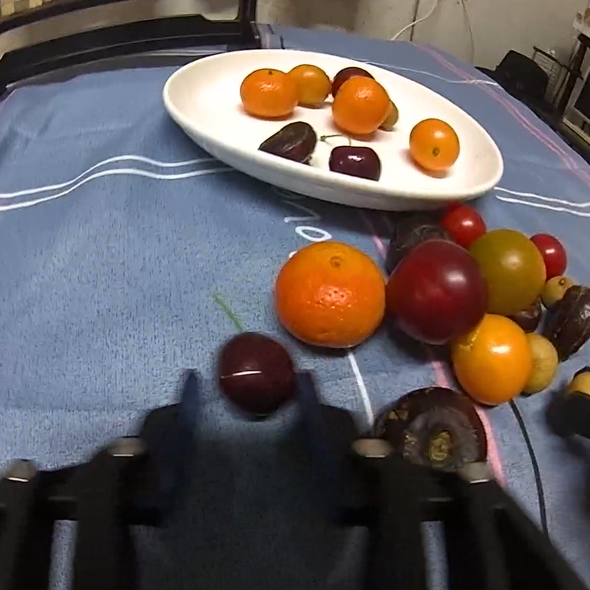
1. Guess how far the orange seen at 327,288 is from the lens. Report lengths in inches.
approx. 4.7 inches
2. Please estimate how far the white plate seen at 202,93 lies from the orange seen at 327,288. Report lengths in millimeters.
approx. 210 millimeters
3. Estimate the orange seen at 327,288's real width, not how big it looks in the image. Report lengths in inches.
approx. 1.6 inches
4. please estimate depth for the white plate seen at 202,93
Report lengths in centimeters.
approx. 24.6 centimeters
